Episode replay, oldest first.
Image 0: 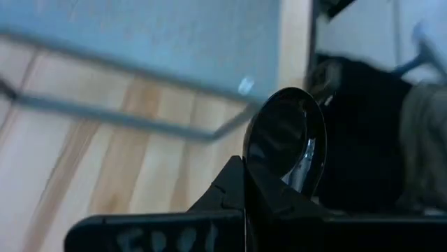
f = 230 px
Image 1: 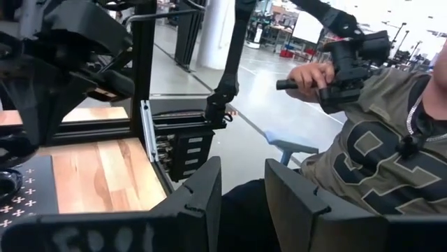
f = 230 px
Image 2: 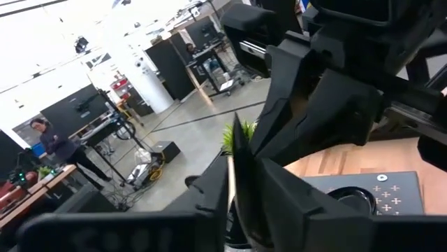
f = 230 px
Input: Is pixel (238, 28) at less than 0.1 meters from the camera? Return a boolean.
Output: false
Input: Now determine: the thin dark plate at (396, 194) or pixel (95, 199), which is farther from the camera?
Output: pixel (95, 199)
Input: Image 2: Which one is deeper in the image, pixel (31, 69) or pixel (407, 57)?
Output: pixel (31, 69)
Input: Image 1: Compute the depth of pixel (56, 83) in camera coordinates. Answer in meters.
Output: 0.222 meters
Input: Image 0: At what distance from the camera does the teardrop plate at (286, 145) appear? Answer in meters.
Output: 0.127 meters
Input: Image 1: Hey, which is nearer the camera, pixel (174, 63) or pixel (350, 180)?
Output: pixel (350, 180)
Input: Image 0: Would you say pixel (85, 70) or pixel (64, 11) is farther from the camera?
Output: pixel (85, 70)
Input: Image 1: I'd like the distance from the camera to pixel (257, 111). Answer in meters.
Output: 3.056 meters
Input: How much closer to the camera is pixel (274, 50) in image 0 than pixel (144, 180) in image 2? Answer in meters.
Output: 3.164 meters
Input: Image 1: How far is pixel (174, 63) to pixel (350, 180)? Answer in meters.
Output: 3.753 meters
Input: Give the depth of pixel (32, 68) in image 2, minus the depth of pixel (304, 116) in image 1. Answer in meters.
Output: 0.935 meters
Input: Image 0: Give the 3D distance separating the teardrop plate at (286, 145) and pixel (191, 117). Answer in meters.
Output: 0.206 meters
